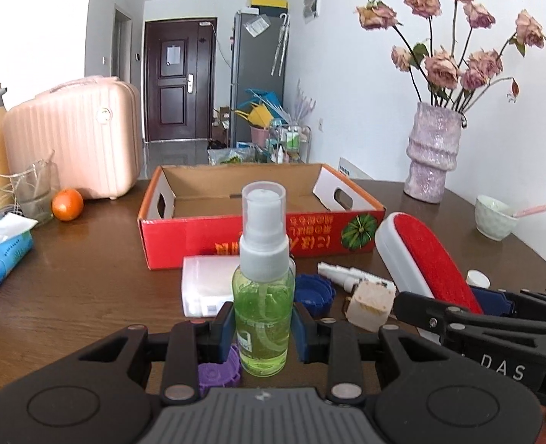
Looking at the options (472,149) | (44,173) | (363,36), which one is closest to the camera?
(44,173)

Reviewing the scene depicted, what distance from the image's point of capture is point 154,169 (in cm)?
318.6

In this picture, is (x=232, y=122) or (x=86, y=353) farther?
(x=232, y=122)

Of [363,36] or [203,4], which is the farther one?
[203,4]

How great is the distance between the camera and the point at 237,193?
557 mm

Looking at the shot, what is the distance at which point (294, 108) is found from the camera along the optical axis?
2.493 m

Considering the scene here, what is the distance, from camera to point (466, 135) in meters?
0.701

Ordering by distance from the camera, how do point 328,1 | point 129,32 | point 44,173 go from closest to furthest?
point 44,173, point 328,1, point 129,32

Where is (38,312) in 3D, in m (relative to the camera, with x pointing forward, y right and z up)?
(0.239, -0.275, -0.101)

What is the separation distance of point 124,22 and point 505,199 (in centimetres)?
443.2

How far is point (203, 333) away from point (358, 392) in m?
0.063

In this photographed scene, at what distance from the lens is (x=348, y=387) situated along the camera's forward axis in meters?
0.059

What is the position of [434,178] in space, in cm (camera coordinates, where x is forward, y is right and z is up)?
(61.8, 39.6, 11.1)

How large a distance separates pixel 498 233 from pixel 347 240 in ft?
1.302

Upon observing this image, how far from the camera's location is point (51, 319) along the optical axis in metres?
0.235

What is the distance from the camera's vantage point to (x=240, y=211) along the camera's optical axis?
1.659 feet

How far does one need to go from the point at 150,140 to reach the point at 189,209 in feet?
15.020

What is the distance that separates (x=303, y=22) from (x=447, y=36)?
6.040ft

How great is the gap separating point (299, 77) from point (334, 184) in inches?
86.50

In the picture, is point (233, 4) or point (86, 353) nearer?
point (86, 353)

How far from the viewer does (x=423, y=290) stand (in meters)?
0.154

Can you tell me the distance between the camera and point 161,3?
3314 mm

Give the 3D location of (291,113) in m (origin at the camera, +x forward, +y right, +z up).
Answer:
(2.592, 0.184, 1.030)
